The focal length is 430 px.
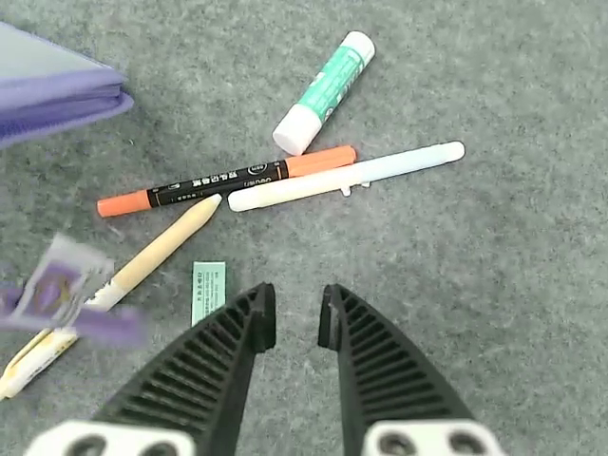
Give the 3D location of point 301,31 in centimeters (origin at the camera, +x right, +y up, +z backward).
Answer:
(-0.8, 12.6, -27.5)

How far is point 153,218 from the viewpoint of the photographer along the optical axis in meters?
0.23

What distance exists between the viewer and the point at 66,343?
205 millimetres

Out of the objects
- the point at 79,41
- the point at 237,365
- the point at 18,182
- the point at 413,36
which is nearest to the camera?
the point at 237,365

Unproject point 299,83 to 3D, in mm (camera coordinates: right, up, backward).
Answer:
(-9, 90, -266)

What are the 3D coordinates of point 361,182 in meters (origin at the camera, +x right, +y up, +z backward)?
(0.028, 0.027, -0.251)

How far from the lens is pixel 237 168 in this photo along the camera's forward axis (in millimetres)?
246

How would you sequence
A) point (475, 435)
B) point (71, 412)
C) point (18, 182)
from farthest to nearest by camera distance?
point (18, 182), point (71, 412), point (475, 435)

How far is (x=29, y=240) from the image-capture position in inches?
8.62

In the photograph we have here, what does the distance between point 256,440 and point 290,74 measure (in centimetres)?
20.8

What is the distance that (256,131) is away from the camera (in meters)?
0.25

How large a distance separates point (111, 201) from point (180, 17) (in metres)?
0.12

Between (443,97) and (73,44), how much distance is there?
227 millimetres

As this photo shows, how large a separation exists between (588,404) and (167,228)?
0.26 m

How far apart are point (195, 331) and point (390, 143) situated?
194mm

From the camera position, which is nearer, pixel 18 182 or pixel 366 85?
pixel 18 182

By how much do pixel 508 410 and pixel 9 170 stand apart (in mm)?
298

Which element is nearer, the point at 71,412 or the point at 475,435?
the point at 475,435

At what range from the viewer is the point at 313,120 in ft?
0.80

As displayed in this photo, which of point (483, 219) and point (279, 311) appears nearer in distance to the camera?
point (279, 311)

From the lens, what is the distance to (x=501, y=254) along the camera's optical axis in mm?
260

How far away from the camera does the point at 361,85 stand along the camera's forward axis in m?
0.27

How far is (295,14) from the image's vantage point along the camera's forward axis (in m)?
0.28
